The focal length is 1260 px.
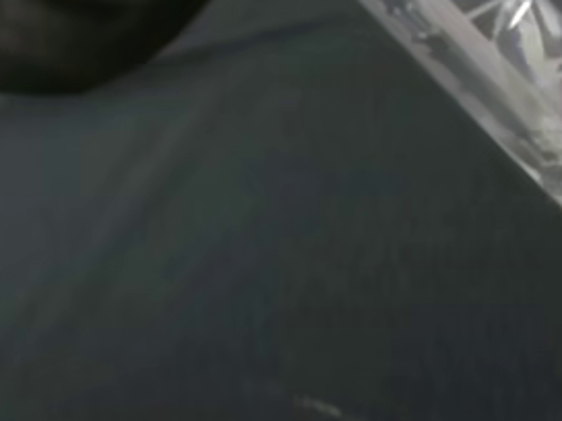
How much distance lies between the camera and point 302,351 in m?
0.381

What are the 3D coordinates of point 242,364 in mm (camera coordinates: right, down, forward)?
(-11, 47, 393)

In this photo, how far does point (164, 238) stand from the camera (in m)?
0.476

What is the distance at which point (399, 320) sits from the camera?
367 millimetres

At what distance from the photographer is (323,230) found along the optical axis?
1.390 feet

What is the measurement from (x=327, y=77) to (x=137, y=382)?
15.3cm

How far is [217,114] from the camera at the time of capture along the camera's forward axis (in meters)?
0.530

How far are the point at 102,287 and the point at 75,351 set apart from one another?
0.031 metres

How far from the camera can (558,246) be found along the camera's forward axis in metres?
0.353

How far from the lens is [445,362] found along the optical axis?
343 mm

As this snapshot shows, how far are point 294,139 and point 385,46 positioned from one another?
55 mm

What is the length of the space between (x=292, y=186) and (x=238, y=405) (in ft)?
0.334

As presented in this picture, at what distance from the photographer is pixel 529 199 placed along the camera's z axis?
0.375 m

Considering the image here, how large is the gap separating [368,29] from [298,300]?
0.510 ft

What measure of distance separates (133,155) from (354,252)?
16.8cm

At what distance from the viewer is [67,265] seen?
0.501 metres

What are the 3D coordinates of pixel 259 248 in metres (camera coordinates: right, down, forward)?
(-0.007, 0.013, 0.436)

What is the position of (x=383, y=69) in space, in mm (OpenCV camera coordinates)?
(39, -55, 485)
